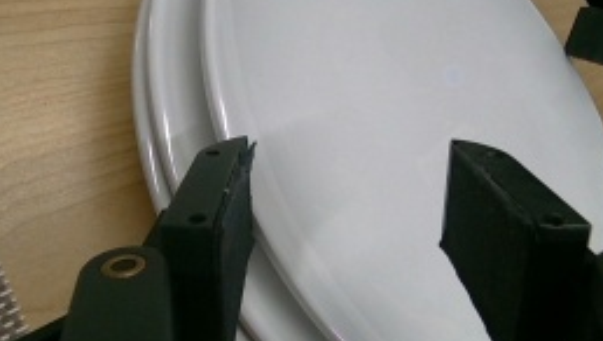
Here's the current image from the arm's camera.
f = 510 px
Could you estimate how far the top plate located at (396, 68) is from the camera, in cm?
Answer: About 18 centimetres
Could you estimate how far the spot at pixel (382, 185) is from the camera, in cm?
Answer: About 15 centimetres
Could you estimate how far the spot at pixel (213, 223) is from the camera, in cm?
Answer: About 7 centimetres
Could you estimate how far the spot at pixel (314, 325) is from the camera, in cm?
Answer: About 10 centimetres
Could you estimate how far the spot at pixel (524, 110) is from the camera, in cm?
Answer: About 21 centimetres
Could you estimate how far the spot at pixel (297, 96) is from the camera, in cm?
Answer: About 14 centimetres
